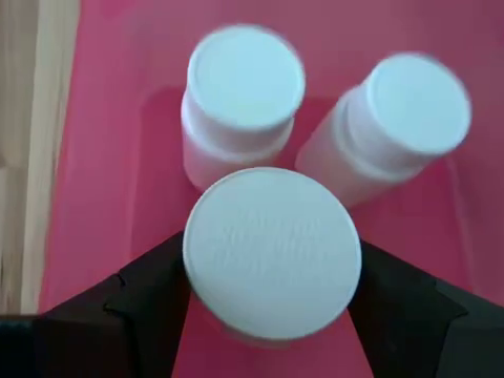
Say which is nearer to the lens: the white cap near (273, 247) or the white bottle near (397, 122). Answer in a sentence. Between the white cap near (273, 247) and the white bottle near (397, 122), the one that comes first in depth is the white cap.
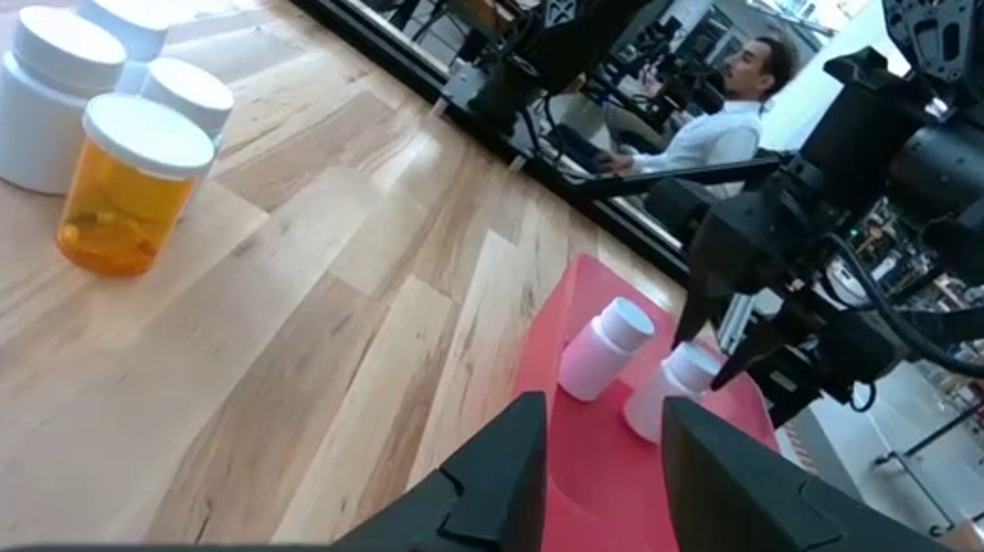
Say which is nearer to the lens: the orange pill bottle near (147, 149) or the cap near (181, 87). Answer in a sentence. Between the orange pill bottle near (147, 149) and the cap near (181, 87), the one that comes first in depth is the orange pill bottle.
